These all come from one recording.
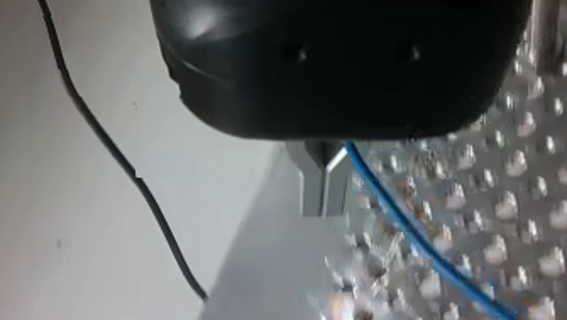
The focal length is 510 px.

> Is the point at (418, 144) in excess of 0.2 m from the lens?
yes
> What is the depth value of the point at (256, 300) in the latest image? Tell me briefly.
Roughly 0.228 m.
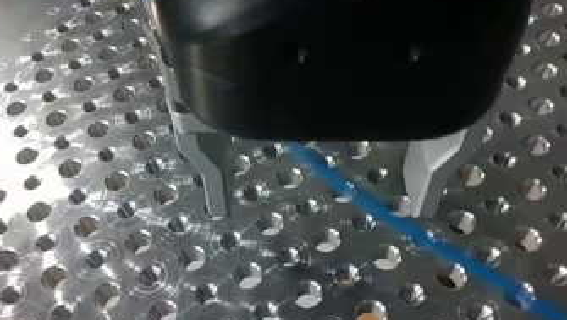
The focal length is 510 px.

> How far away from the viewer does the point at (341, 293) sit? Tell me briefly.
That's 0.159 m.
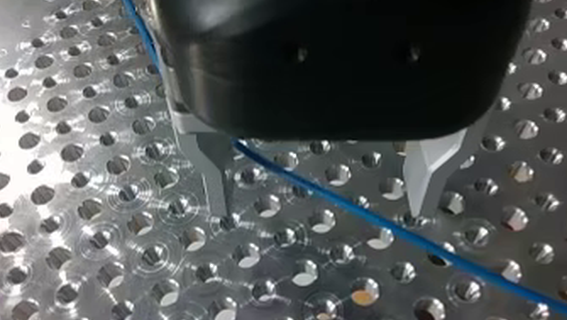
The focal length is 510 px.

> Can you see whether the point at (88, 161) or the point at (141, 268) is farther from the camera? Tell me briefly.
The more distant is the point at (88, 161).
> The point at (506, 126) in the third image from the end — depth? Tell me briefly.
0.229 m or so.
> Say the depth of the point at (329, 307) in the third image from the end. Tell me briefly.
Looks like 0.214 m.
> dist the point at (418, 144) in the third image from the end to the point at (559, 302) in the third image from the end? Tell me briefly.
They're about 0.088 m apart.
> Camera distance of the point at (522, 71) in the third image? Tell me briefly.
0.210 m or so.
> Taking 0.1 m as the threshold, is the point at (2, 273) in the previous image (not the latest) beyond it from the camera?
yes
